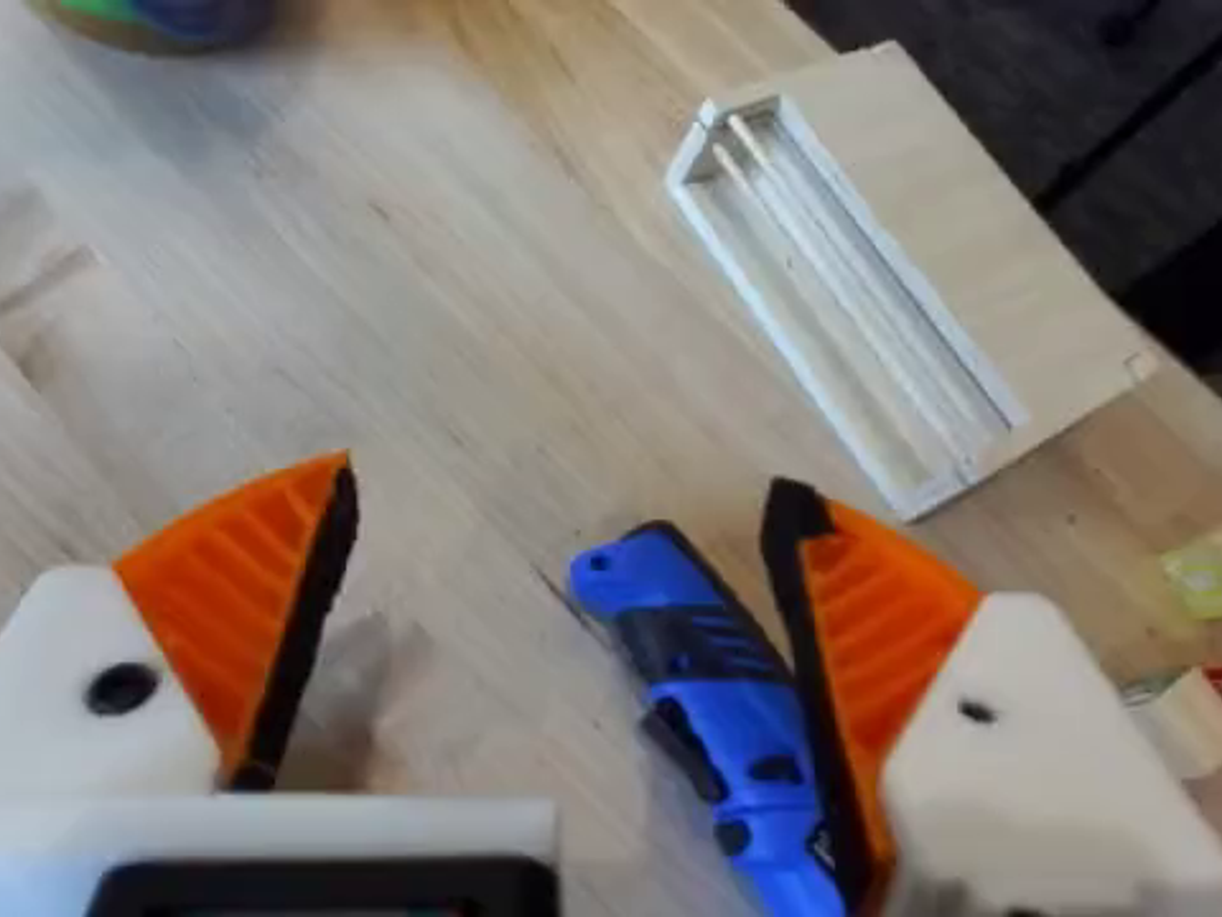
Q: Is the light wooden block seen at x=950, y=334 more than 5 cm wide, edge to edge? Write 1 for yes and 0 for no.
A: 1
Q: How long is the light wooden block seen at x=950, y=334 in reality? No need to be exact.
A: Roughly 18 cm.
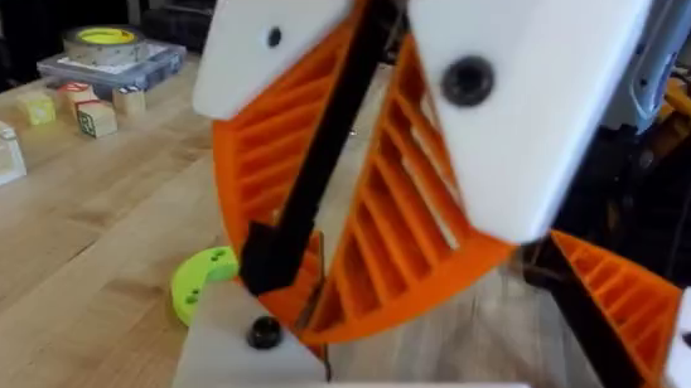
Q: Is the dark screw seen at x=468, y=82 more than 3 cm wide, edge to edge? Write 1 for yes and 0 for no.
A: 0
